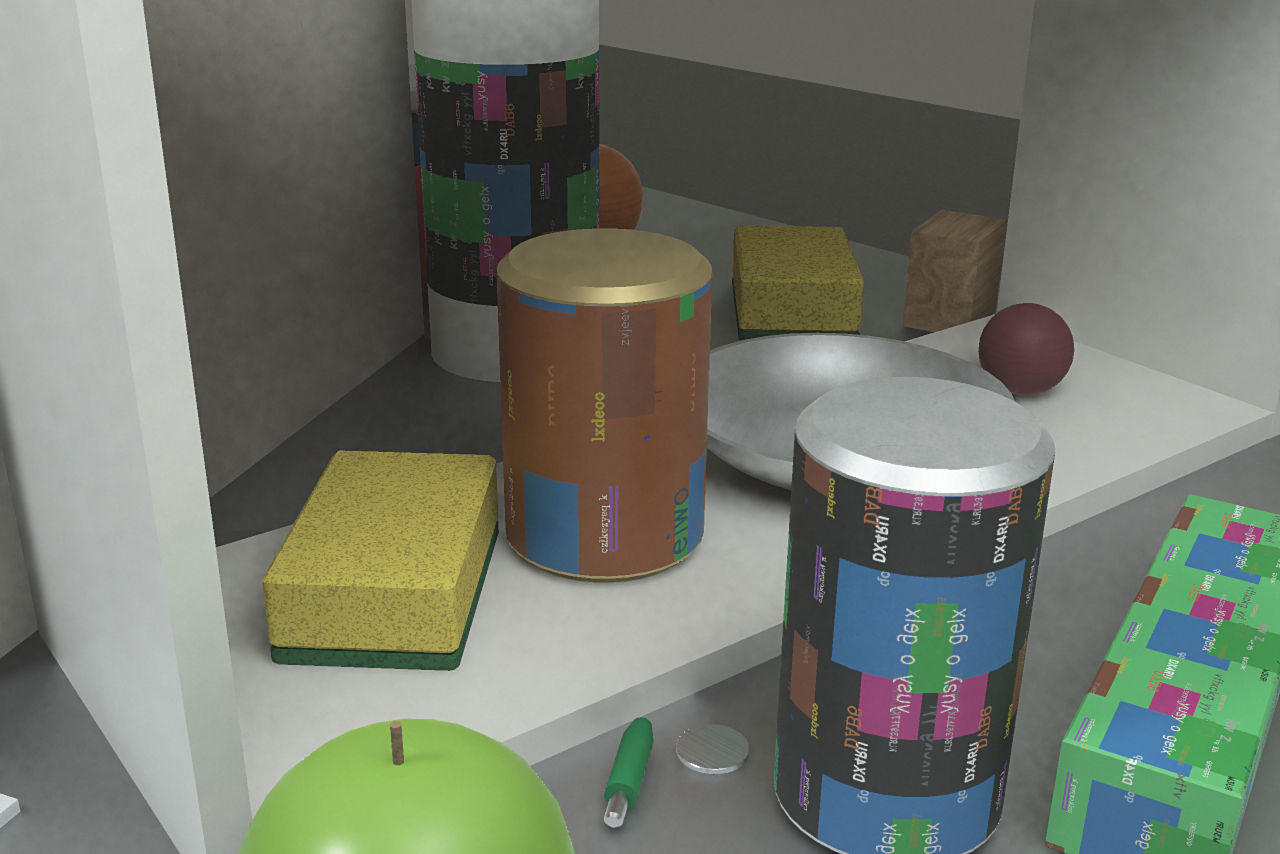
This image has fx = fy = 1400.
Query: How far away from the viewer does the can located at (x=907, y=612) sit?
Result: ~0.347 m
Query: Estimate depth: the coin located at (x=712, y=749).
Result: ~0.428 m
Query: For this image, is the sponge located at (x=384, y=562) less than 0.7 m away from the camera? Write 1 for yes and 0 for no.
Result: 1
Query: the depth at the plug located at (x=628, y=771)?
Result: ~0.407 m
Query: What's the camera depth reading for the surface at (x=686, y=170)?
Result: ~4.628 m
Query: I'd like to know which is nearer the camera: the surface at (x=436, y=475) or the surface at (x=1102, y=400).
Result: the surface at (x=436, y=475)
